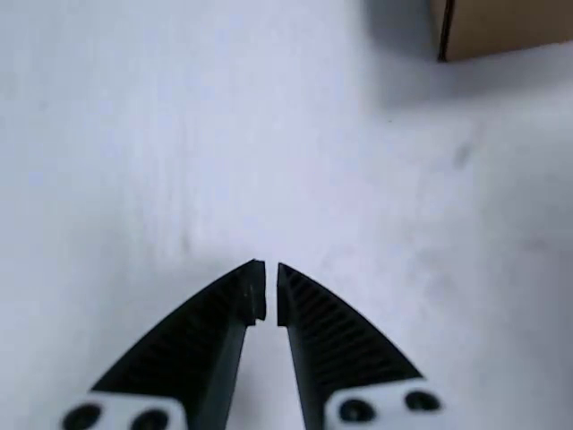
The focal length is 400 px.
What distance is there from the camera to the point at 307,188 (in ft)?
0.589

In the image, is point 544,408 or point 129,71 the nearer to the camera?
point 544,408

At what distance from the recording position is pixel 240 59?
0.699ft

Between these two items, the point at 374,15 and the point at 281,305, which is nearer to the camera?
the point at 281,305

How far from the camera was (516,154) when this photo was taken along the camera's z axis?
16.1cm

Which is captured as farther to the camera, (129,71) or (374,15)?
(129,71)

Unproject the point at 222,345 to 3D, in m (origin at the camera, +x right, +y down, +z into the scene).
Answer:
(-0.015, 0.030, 0.095)

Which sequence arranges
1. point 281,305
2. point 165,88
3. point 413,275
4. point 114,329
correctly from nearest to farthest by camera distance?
point 281,305 → point 413,275 → point 114,329 → point 165,88

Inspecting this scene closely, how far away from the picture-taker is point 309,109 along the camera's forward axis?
193 millimetres

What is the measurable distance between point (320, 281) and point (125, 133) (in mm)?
133

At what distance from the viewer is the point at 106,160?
0.213m

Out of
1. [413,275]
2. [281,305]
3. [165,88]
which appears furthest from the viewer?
[165,88]

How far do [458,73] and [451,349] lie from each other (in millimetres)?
117

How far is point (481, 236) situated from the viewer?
0.155 meters

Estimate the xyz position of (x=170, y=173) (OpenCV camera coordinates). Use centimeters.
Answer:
(-5.8, -2.1, 20.1)

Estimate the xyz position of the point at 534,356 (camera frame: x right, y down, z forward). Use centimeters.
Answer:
(8.4, 4.8, 13.7)

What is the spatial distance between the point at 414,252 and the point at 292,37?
4.99 inches

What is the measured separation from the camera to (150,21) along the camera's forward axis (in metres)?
0.239

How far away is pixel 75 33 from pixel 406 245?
0.779 feet

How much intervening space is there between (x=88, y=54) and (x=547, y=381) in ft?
0.914

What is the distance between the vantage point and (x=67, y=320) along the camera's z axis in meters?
0.188

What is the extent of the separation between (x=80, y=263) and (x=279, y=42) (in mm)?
149

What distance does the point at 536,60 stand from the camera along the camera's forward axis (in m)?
0.172
